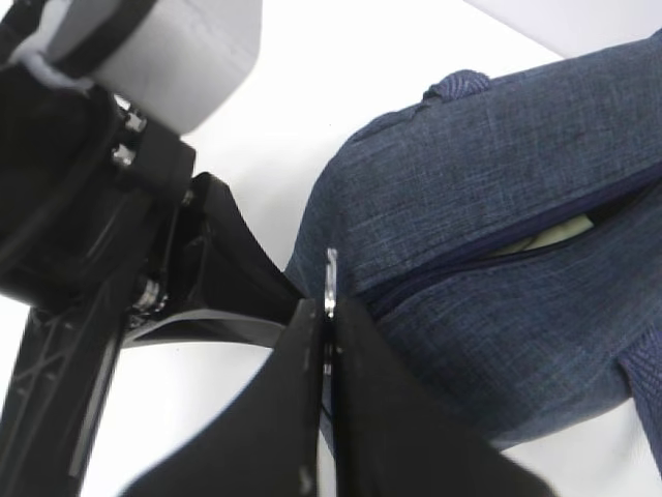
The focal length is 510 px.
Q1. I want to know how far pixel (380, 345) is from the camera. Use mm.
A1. 95 millimetres.

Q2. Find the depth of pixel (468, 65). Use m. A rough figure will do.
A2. Depth: 0.50 metres.

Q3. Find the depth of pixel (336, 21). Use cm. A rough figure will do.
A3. 51 centimetres.

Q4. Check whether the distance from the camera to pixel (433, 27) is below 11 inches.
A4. no

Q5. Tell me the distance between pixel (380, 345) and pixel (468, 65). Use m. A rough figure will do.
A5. Close to 0.46 metres.

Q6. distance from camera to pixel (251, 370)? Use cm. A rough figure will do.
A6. The camera is 31 centimetres from pixel (251, 370).

